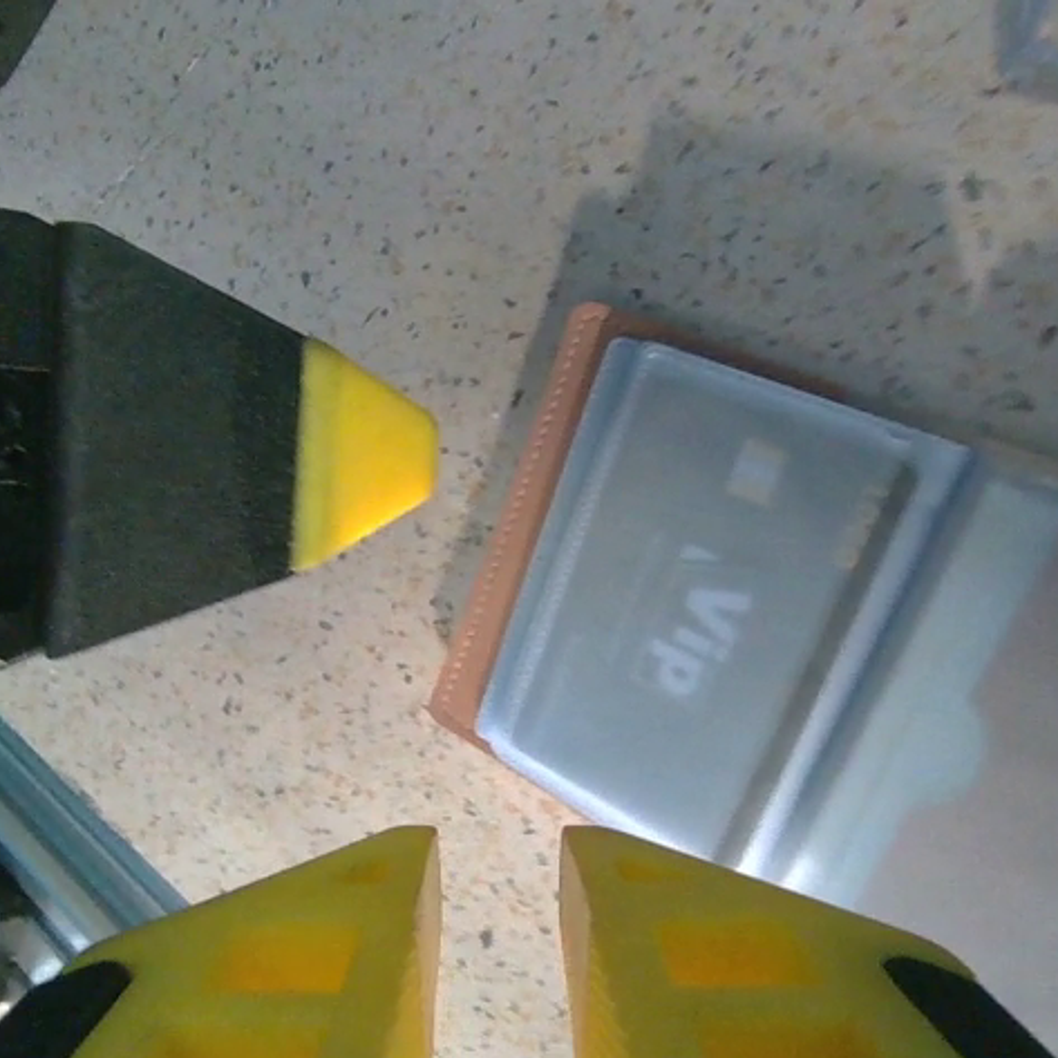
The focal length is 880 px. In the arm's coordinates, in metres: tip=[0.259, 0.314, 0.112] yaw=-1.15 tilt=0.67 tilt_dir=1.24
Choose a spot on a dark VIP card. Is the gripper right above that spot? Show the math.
Dark VIP card: at (707, 602)
Going straight down, the gripper lands at: (725, 715)
Error right in the image: about -0.003 m
Error up in the image: about 0.021 m
Image right, in the arm's axes = (cos(yaw), sin(yaw)) = (cos(-1.15), sin(-1.15)) = (0.408, -0.913)
Image up, in the arm's axes = (-sin(yaw), cos(yaw)) = (0.913, 0.408)
Move = error right * image right + error up * image up = -0.003 * (0.408, -0.913) + 0.021 * (0.913, 0.408) = (0.018, 0.011) m
New position = tip + move = (0.259, 0.314) + (0.018, 0.011) = (0.277, 0.325) m
Length of the move = sqrt(0.018^2 + 0.011^2) = 0.021 m
Lined up (within 0.02 m)? 0.021 >= 0.02, so no
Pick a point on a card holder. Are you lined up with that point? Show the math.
Card holder: at (1021, 741)
Going straight down, the gripper lands at: (725, 715)
Error right in the image: about 0.048 m
Error up in the image: about 0.000 m
Image right, in the arm's axes = (cos(yaw), sin(yaw)) = (cos(-1.15), sin(-1.15)) = (0.408, -0.913)
Image up, in the arm's axes = (-sin(yaw), cos(yaw)) = (0.913, 0.408)
Move = error right * image right + error up * image up = 0.048 * (0.408, -0.913) + 0.000 * (0.913, 0.408) = (0.020, -0.044) m
New position = tip + move = (0.259, 0.314) + (0.020, -0.044) = (0.279, 0.270) m
Length of the move = sqrt(0.020^2 + (-0.044)^2) = 0.048 m
Lined up (within 0.02 m)? 0.048 >= 0.02, so no
